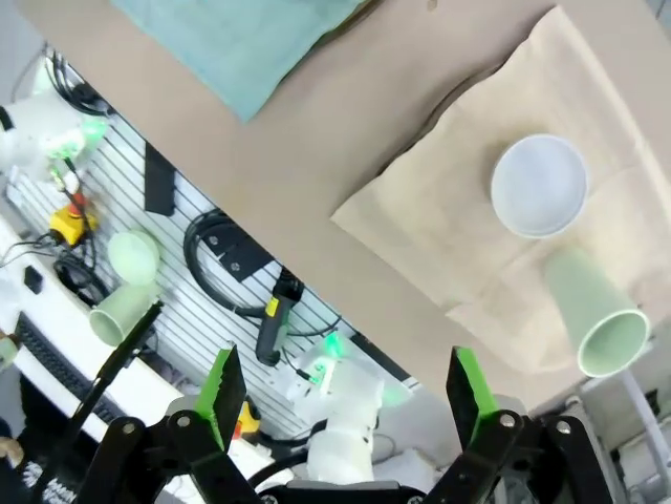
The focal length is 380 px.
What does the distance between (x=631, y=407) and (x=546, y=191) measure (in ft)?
6.910

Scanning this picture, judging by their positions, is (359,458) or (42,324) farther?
(42,324)

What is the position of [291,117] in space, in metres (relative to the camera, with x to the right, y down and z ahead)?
(-0.054, -0.161, 0.406)

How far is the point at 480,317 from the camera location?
1.645ft

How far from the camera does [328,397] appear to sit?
679mm

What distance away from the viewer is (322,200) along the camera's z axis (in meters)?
0.451

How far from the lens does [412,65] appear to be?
363mm

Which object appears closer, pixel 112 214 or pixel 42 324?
pixel 112 214

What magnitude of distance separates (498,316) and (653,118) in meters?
0.343

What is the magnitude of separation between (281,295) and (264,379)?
0.263 m

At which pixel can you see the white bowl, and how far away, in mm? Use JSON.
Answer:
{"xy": [539, 186], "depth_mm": 376}

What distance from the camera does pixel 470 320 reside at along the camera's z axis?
50.7 cm

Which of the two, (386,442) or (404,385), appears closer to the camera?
(404,385)

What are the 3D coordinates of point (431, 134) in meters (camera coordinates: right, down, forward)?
(0.097, -0.134, 0.383)

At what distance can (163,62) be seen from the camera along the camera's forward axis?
1.270 feet

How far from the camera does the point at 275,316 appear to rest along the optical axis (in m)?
0.676

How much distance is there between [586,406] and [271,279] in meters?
1.868

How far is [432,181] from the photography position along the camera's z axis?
40.6 cm
